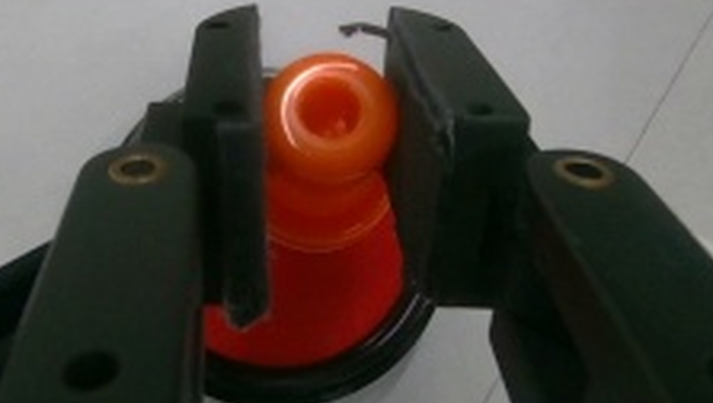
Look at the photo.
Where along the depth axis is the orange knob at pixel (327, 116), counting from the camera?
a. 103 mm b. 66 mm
a
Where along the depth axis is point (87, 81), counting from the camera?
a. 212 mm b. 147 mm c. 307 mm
b
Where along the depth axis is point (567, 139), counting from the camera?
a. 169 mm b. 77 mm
a
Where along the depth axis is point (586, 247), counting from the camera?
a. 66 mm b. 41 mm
a
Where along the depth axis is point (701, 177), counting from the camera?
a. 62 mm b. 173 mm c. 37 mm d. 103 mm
b
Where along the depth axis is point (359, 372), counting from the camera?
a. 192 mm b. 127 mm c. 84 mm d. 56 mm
b
